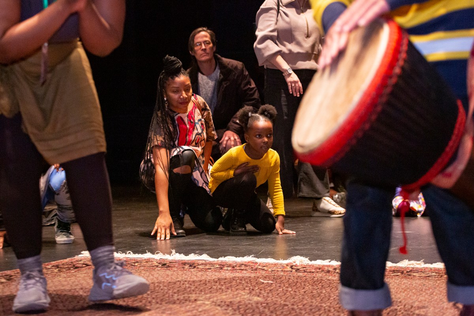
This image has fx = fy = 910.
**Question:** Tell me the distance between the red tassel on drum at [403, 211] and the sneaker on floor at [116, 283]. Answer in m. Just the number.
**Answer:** 1.042

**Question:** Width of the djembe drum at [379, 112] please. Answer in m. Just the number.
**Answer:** 0.417

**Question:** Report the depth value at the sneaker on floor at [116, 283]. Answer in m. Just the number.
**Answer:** 3.097

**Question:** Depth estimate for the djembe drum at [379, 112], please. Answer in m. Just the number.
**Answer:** 2.383

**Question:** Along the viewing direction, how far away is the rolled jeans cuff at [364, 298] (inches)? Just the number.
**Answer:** 104.1

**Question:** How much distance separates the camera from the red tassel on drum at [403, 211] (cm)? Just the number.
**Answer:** 263.9

